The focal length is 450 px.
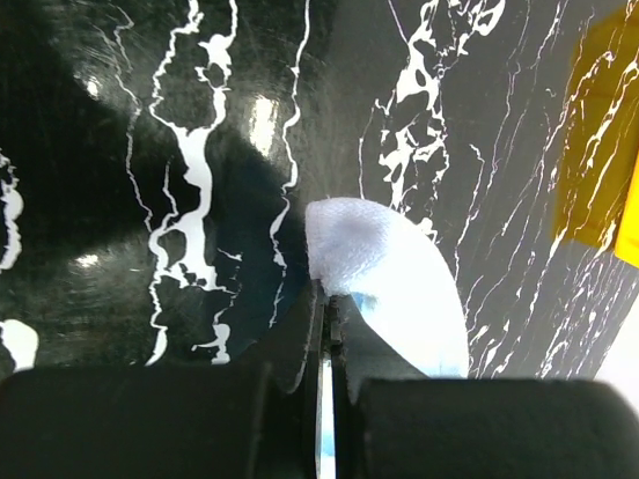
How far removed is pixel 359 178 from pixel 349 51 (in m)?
0.05

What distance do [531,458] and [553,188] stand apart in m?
0.33

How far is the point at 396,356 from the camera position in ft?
0.28

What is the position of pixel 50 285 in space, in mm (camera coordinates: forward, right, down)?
(137, -80, 14)

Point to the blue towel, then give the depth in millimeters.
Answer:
[393,287], 159 millimeters

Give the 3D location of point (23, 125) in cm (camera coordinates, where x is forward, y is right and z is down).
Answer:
(11.5, -7.5, -2.9)

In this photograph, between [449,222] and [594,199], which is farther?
[594,199]

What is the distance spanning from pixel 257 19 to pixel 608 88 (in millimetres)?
280

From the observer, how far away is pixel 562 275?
0.41 meters

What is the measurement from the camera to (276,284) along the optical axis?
0.19m

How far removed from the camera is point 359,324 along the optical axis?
0.10 m

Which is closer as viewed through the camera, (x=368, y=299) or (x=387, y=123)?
(x=368, y=299)

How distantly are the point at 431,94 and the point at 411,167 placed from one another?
34 millimetres

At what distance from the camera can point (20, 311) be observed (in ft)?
0.44

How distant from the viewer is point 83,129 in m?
0.12

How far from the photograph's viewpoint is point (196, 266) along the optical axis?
0.541 feet

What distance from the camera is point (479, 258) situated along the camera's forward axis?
295 mm

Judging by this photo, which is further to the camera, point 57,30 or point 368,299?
point 368,299
